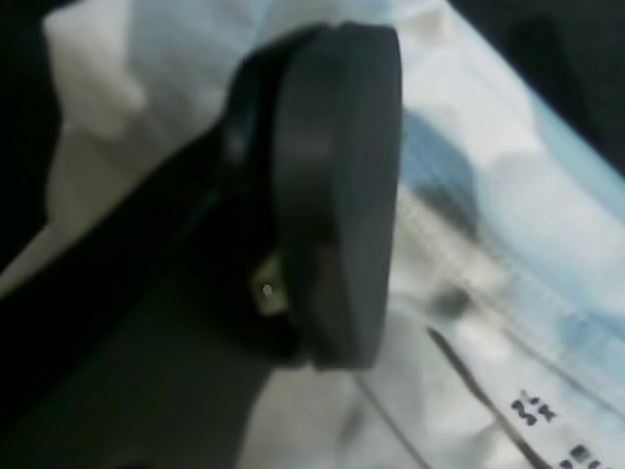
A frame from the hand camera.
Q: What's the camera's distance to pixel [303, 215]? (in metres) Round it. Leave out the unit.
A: 0.08
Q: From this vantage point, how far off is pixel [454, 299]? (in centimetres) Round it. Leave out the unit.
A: 14
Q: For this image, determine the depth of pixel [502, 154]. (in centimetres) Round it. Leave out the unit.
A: 14
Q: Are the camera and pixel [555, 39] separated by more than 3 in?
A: Yes
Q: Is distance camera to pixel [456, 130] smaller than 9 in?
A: Yes
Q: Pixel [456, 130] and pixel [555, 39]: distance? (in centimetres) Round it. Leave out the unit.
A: 3
